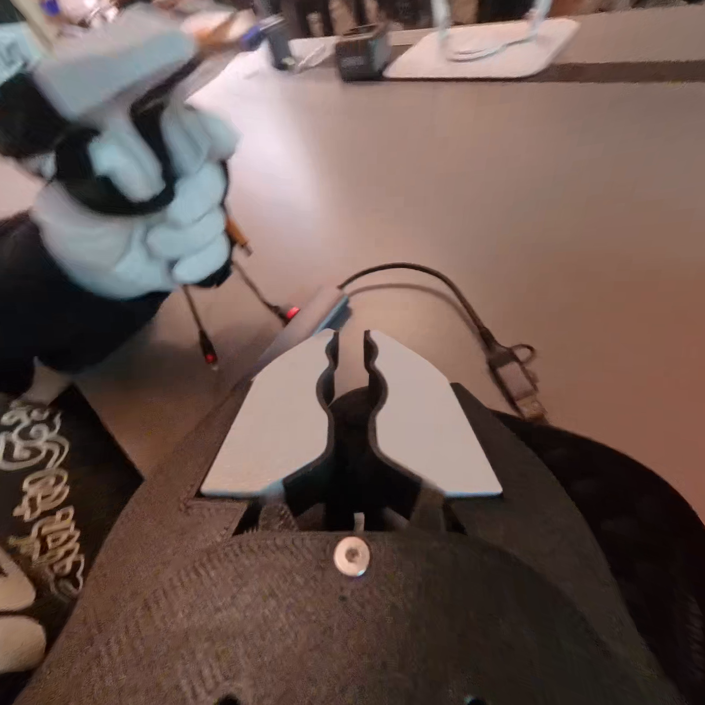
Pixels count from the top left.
Give the depth of the point at x=158, y=345 relative to the camera.
A: 48.8 cm
B: 164.0 cm
C: 89.5 cm
D: 26.7 cm
D

Between the point at x=135, y=348 and the point at x=158, y=345, what's the distance?
A: 5.3 cm
B: 2.6 cm
B

Taking depth into account, what's the distance between the point at x=79, y=169 and the point at x=641, y=296?
A: 20.2 cm
B: 30.7 cm
B

